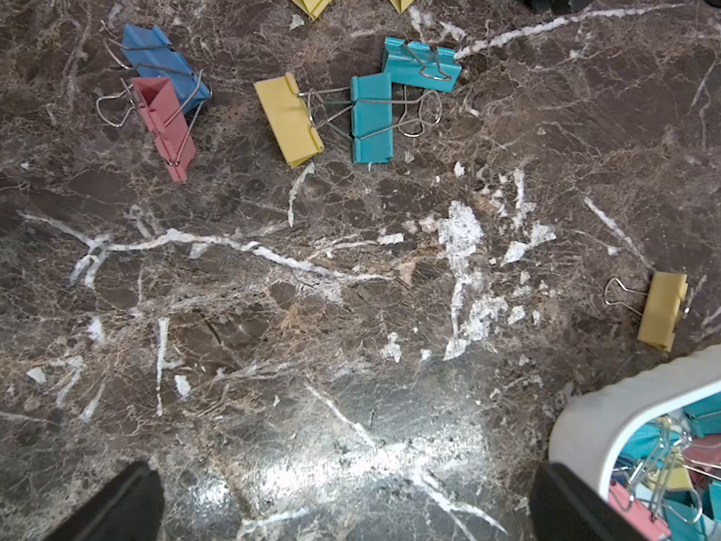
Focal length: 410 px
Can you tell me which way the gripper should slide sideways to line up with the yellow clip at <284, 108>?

Left.

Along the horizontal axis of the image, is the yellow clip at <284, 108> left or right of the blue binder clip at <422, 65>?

Left.

